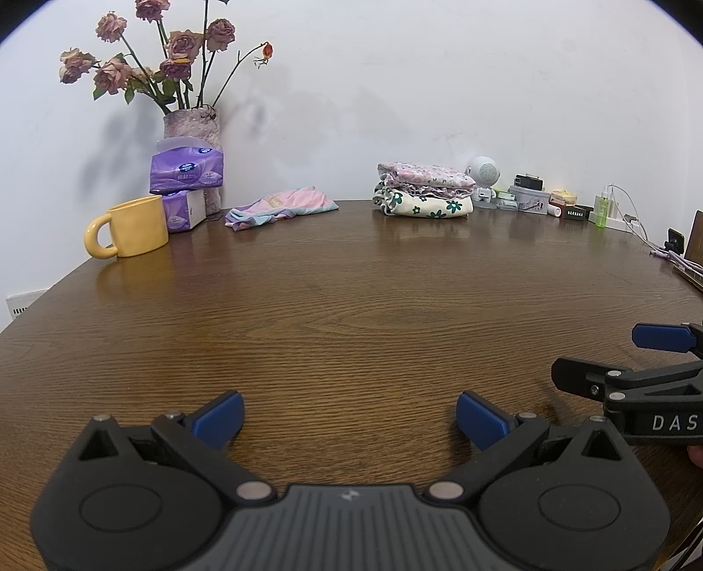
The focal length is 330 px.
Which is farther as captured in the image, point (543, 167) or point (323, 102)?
point (543, 167)

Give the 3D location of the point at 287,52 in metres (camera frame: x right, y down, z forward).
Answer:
(-0.150, -0.617, 0.558)

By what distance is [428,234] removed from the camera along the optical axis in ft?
1.506

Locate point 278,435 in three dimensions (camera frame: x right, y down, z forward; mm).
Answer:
(-35, 55, 144)

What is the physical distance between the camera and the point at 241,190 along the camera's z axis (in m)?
0.705

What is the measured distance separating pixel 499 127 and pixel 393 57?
336 millimetres

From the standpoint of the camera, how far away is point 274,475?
12.5cm

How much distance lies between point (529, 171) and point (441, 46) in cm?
43.0

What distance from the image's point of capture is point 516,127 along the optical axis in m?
0.706

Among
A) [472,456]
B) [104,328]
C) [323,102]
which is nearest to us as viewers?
[472,456]

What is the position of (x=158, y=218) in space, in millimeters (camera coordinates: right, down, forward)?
(-293, -151, 417)

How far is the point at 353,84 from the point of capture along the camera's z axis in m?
0.621

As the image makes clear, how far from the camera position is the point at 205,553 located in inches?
1.51

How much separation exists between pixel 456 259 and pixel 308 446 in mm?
294

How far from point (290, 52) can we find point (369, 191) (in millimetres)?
408

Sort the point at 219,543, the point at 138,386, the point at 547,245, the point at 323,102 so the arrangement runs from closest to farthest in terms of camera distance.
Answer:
1. the point at 219,543
2. the point at 138,386
3. the point at 547,245
4. the point at 323,102

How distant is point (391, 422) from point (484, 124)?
0.849 m

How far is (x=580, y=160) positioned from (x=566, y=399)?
101.5cm

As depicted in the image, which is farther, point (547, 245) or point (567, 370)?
point (547, 245)

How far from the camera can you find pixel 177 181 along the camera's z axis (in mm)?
463

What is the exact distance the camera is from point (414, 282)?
30.2 centimetres

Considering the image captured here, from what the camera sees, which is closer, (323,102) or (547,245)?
(547,245)

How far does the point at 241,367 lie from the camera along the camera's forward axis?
189mm
